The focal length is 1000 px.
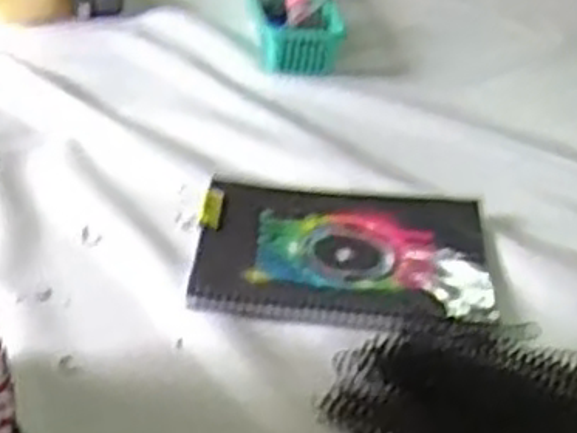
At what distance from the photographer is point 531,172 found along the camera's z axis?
86.1 centimetres

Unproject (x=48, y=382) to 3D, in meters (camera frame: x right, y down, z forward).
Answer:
(-0.146, 0.102, 0.617)

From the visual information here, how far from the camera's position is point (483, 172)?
878 millimetres

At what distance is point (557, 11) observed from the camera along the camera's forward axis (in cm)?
112.0

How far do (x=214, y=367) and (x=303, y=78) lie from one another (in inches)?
16.63

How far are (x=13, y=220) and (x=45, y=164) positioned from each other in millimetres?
87

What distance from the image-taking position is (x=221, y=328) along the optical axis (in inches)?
25.57

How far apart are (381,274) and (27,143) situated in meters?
0.315

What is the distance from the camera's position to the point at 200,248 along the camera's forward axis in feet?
2.343

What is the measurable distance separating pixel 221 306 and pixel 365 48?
44.0cm

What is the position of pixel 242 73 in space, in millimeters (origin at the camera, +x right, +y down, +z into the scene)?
(-43, -135, 964)

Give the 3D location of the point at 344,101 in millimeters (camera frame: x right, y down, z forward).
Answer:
(52, -107, 942)

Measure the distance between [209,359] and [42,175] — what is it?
0.248 m

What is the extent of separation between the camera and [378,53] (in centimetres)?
102.2

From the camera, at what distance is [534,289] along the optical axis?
71.7 cm

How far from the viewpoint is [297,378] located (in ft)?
2.020

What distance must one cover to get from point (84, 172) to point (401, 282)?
10.61 inches

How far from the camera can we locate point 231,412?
58.9cm
